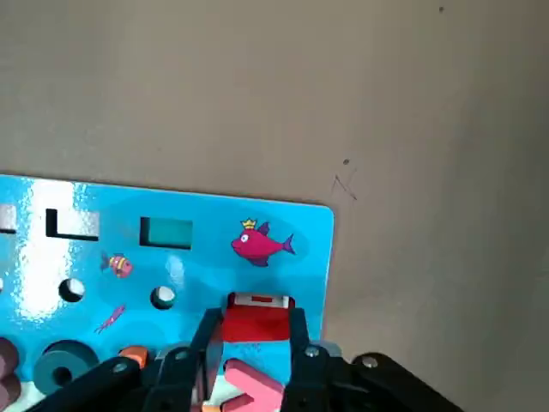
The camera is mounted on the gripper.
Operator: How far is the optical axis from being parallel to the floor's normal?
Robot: 7°
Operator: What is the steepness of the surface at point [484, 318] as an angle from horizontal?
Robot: 0°
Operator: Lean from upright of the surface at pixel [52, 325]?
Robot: 90°
